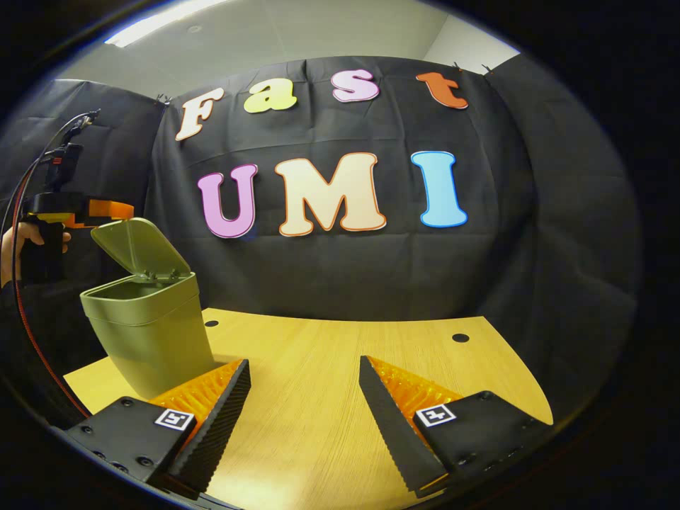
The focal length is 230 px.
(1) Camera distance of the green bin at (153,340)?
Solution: 25.7 cm
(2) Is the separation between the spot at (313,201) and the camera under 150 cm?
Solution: yes
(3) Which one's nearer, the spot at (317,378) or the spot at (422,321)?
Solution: the spot at (317,378)
